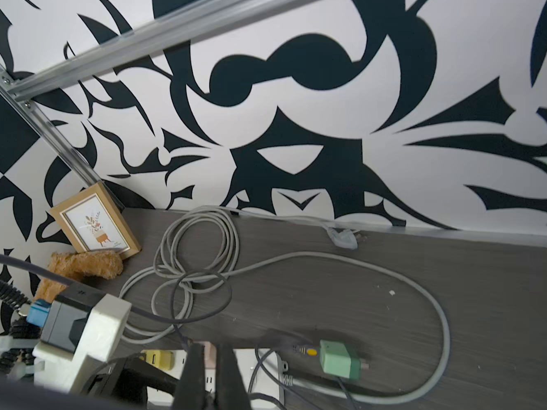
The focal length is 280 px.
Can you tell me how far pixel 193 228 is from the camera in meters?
0.661

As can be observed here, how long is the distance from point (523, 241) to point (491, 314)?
131 millimetres

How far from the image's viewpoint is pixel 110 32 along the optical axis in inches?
15.24

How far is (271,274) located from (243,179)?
0.189m

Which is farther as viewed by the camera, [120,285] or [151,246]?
[151,246]

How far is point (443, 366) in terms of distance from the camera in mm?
418

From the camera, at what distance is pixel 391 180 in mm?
501

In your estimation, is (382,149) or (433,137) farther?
(382,149)

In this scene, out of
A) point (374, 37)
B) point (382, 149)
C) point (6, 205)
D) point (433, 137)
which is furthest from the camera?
point (6, 205)

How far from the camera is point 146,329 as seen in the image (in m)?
0.523

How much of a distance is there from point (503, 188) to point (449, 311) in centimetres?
17.8

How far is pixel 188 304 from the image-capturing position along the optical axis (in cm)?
53.1

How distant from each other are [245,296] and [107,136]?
46.2 cm

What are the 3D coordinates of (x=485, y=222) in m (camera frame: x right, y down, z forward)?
(0.321, 0.024, 0.519)

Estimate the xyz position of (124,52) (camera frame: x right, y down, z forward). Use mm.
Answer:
(-227, -218, 378)

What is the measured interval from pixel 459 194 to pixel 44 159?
87.8 centimetres

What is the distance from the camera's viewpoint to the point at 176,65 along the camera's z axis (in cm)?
41.6

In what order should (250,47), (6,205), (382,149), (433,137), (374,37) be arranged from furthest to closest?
(6,205)
(382,149)
(433,137)
(250,47)
(374,37)

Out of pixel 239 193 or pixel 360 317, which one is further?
pixel 239 193

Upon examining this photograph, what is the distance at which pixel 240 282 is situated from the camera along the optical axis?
1.806 ft

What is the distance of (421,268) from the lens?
504mm

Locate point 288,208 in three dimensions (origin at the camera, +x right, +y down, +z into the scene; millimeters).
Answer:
(26, 7, 617)

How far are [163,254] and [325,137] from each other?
431 mm
